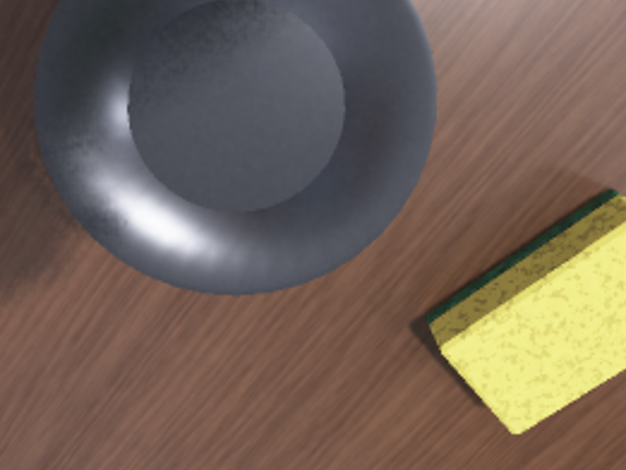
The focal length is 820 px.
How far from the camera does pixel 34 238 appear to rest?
1.054 ft

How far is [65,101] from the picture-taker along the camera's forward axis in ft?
0.944

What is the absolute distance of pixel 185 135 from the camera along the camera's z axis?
307 mm

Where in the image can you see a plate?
(236, 97)

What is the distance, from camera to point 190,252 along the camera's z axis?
319mm

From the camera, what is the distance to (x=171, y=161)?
31.0cm

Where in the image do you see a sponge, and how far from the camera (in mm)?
(567, 312), 329 mm

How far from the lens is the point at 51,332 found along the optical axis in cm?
34.0
